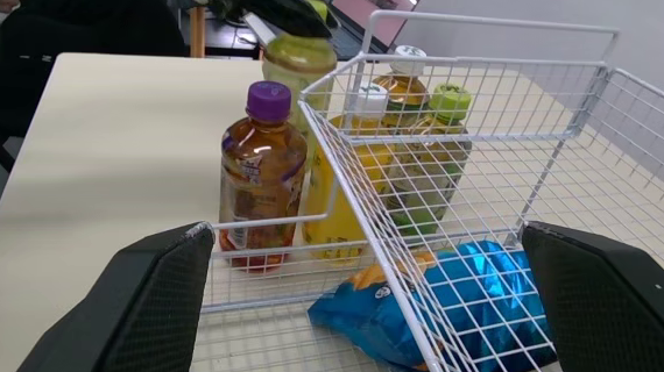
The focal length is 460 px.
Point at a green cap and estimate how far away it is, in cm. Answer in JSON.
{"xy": [451, 99], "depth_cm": 33.6}
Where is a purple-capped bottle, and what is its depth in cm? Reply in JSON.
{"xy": [265, 150], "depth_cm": 30.8}
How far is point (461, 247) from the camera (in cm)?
27.0
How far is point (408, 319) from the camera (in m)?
0.139
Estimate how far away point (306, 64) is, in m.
0.349
